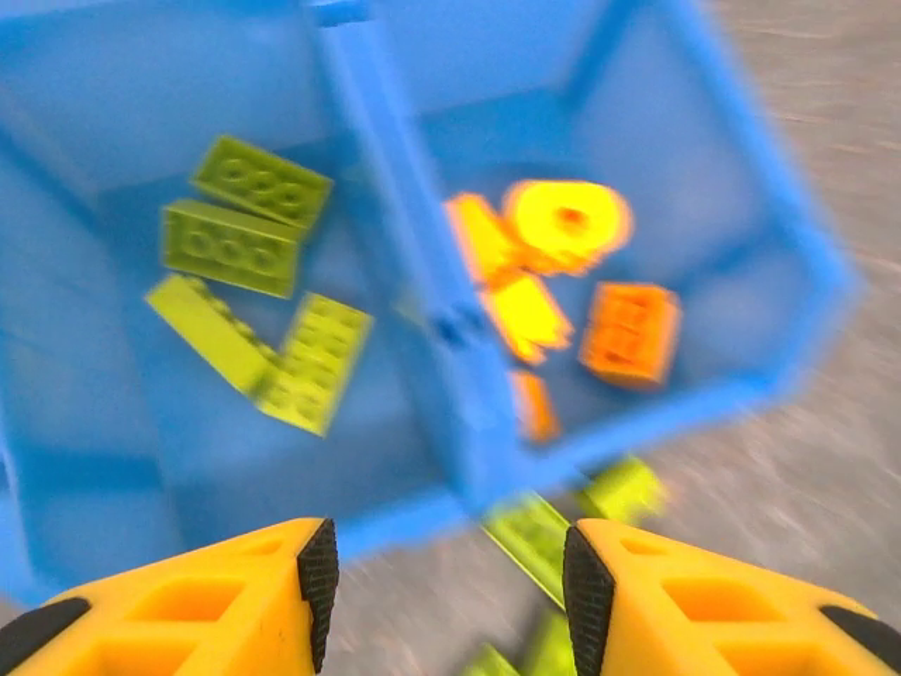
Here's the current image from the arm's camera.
Q: If a strip of tape covers one side edge of the picture far enough to hide the orange brick at [634, 324] but not the green lego at [242, 175], which edge is it on: left or right?
A: Right.
Q: If this photo were rotated 180 degrees, which would then sit nearer the top edge, the green lego at [242, 175] or the orange brick at [634, 324]?
A: The orange brick.
Q: Is 'go right' good advice for getting the gripper to the orange brick at [634, 324], judging by the camera view?
A: Yes.
